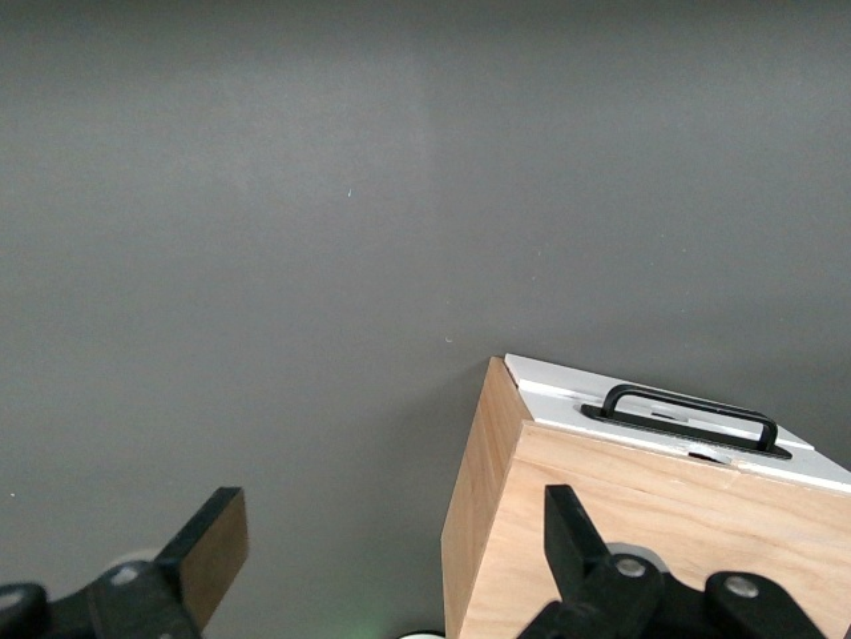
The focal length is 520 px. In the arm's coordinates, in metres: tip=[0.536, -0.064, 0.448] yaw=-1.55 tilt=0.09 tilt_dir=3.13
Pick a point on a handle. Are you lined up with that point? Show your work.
Handle: pixel (697, 402)
Where the gripper would land: (422, 309)
Gap right in the picture ≈ 0.257 m
Gap up in the picture ≈ -0.069 m
Picture right, in the arm's axes = (cos(yaw), sin(yaw)) = (cos(-1.55), sin(-1.55)) = (0.021, -1.000)
Picture up, in the arm's axes = (-sin(yaw), cos(yaw)) = (1.000, 0.021)
Move = gap right × picture right + gap up × picture up = 0.257 × (0.021, -1.000) + (-0.069) × (1.000, 0.021) = (-0.064, -0.258) m
Goal = tip + move = (0.536, -0.064) + (-0.064, -0.258) = (0.472, -0.322) m
Distance to move = √((-0.064)² + (-0.258)²) = 0.266 m
Lined up (within 0.02 m)? 0.266 ≥ 0.02, so no
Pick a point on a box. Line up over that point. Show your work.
Box: pixel (625, 521)
Where the gripper would land: (422, 309)
Gap right in the picture ≈ 0.175 m
Gap up in the picture ≈ -0.156 m
Picture right, in the arm's axes = (cos(yaw), sin(yaw)) = (cos(-1.55), sin(-1.55)) = (0.021, -1.000)
Picture up, in the arm's axes = (-sin(yaw), cos(yaw)) = (1.000, 0.021)
Move = gap right × picture right + gap up × picture up = 0.175 × (0.021, -1.000) + (-0.156) × (1.000, 0.021) = (-0.152, -0.178) m
Goal = tip + move = (0.536, -0.064) + (-0.152, -0.178) = (0.384, -0.242) m
Distance to move = √((-0.152)² + (-0.178)²) = 0.234 m
Already lined up (within 0.02 m)? 0.234 ≥ 0.02, so no
